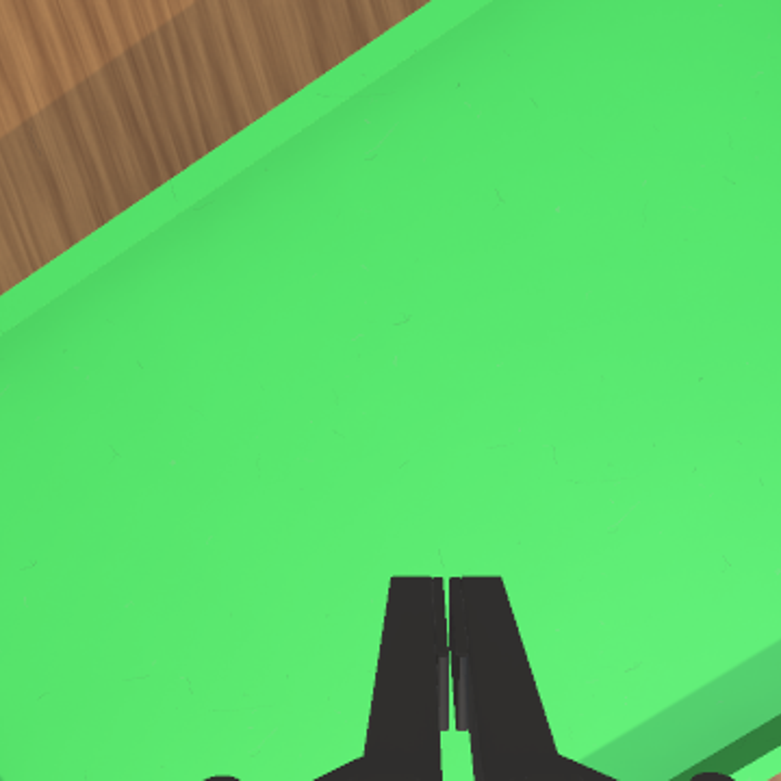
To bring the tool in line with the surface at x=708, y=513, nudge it right.
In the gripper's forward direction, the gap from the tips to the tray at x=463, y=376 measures 6.8 centimetres.
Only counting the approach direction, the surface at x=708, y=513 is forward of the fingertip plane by 7.1 centimetres.
